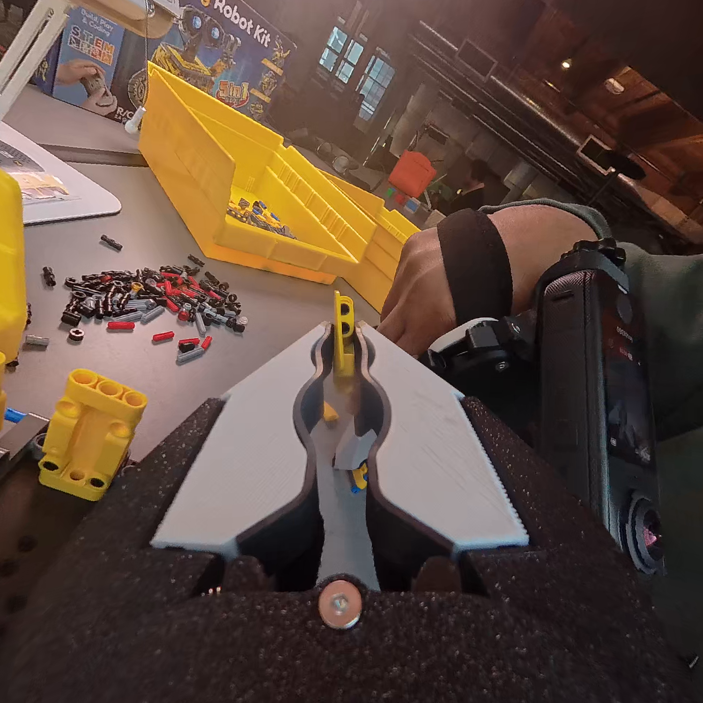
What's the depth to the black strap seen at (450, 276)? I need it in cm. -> Around 20.2 centimetres
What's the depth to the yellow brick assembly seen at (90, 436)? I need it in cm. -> Around 13.0 centimetres
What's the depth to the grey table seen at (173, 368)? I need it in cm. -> Around 25.6 centimetres
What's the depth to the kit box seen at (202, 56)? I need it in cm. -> Around 57.3 centimetres
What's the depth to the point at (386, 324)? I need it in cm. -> Around 23.0 centimetres
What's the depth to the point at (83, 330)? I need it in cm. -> Around 23.7 centimetres
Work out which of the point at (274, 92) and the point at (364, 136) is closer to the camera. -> The point at (274, 92)
